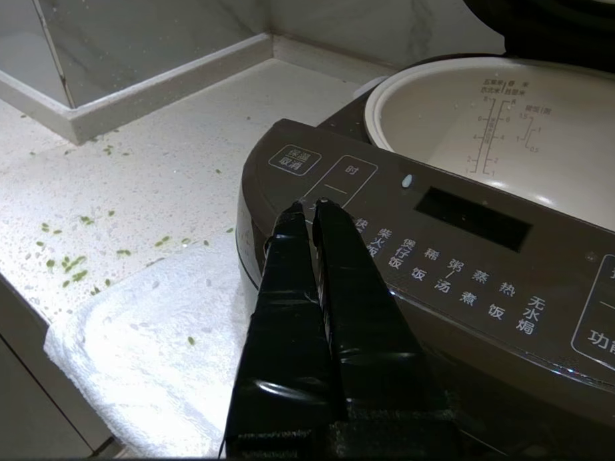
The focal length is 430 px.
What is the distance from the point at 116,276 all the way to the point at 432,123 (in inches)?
12.89

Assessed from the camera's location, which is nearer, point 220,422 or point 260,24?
point 220,422

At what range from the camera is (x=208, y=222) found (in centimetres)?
46.5

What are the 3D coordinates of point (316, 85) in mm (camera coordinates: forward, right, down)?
(729, 15, -244)

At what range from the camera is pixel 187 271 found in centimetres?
40.3

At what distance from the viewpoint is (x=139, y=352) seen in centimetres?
33.9

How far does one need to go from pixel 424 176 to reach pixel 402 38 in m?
0.56

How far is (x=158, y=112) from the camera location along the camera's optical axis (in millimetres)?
644

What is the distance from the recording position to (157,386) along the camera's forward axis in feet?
1.05

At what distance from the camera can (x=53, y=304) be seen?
37.7 cm

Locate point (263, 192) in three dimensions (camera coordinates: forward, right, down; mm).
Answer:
(193, -20, -17)

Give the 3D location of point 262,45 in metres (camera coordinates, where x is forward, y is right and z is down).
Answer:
(0.787, -0.082, -0.339)

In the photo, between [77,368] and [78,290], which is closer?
[77,368]

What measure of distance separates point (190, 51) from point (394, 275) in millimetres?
638

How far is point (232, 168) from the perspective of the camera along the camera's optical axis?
54.2cm

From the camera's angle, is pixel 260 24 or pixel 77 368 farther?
pixel 260 24

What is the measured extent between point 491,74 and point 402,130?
95mm

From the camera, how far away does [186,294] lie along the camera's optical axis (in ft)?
1.26

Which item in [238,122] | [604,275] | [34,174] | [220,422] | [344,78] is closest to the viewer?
[604,275]

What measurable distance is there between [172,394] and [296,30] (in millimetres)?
678

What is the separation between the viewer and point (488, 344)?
0.454ft

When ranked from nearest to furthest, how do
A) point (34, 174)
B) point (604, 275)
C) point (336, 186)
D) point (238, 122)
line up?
point (604, 275), point (336, 186), point (34, 174), point (238, 122)

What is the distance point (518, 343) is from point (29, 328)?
0.73 metres
